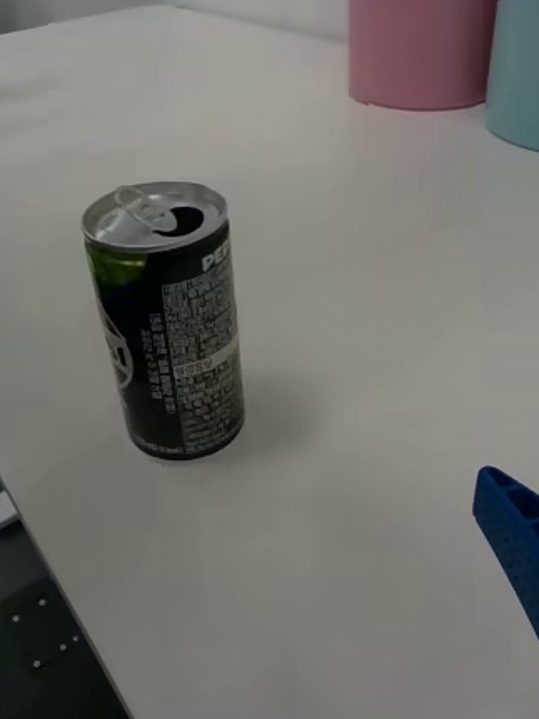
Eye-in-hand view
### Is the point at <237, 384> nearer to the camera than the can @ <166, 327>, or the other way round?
The can @ <166, 327>

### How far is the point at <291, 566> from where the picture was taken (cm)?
23.5 centimetres

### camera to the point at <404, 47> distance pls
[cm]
56.7 centimetres

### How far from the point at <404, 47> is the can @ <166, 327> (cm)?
45.7 centimetres

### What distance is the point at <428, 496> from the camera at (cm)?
25.7 centimetres

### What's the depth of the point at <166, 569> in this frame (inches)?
9.3 inches

